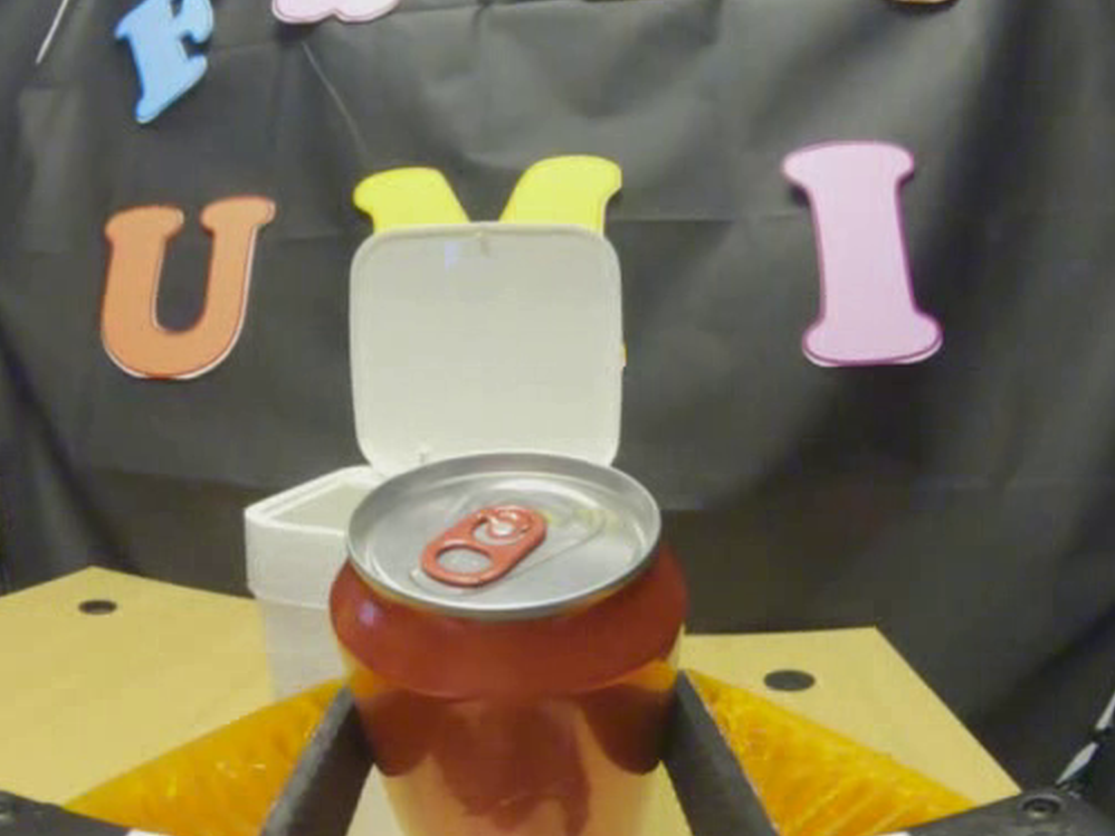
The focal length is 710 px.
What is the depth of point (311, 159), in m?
0.94
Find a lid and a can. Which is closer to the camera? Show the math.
Lid: pixel (481, 300), depth ≈ 49.6 cm
Can: pixel (510, 586), depth ≈ 10.1 cm
Compare the depths: 10.1 < 49.6
Answer: can
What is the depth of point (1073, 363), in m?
0.68
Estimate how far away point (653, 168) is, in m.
0.84
